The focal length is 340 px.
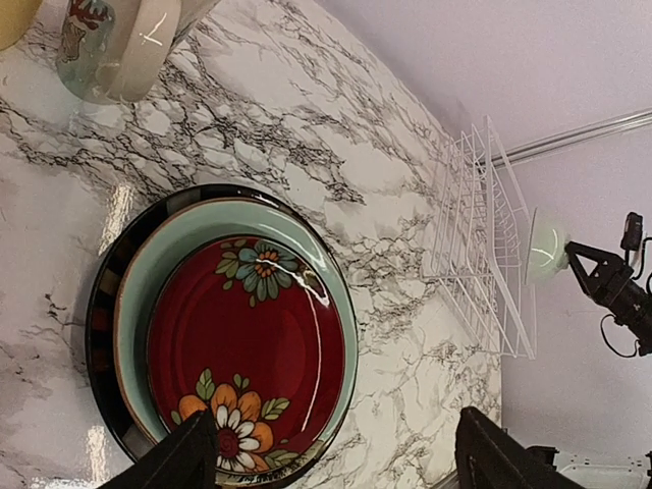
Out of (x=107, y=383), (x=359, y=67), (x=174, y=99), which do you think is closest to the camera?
(x=107, y=383)

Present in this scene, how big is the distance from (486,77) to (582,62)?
0.732 feet

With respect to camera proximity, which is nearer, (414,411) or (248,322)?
(248,322)

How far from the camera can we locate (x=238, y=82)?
29.2 centimetres

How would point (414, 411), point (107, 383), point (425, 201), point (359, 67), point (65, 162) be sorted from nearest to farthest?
point (107, 383), point (65, 162), point (414, 411), point (359, 67), point (425, 201)

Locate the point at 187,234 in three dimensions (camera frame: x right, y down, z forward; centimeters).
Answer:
(-8.7, -1.0, 19.5)

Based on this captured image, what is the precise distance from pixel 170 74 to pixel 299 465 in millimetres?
317

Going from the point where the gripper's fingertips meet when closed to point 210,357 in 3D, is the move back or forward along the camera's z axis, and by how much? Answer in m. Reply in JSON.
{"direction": "forward", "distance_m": 0.101}

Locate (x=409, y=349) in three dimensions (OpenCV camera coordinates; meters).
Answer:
(0.097, 0.125, 0.418)

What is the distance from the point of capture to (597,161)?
2.289ft

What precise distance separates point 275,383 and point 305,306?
0.206ft

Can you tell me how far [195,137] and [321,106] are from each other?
0.184 m

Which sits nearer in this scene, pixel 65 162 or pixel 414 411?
pixel 65 162

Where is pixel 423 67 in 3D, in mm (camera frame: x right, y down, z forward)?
(178, -361, 597)

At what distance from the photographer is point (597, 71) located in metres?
0.523

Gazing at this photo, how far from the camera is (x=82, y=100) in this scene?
6.97 inches

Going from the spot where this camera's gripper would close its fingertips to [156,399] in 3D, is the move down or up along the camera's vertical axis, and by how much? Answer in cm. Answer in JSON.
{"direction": "down", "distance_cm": 2.6}

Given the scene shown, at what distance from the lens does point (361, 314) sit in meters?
0.359

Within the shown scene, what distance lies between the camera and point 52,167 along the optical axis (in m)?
0.159

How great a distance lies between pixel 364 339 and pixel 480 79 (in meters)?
0.589

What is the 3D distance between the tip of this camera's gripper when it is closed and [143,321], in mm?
125

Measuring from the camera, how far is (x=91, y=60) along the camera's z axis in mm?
144

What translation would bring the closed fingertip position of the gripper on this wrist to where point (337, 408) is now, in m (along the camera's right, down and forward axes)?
(0.003, 0.070, 0.159)

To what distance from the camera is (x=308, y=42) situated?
39.3 centimetres

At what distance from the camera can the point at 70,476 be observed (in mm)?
128

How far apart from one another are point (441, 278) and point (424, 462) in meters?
0.285

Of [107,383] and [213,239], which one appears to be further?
[213,239]
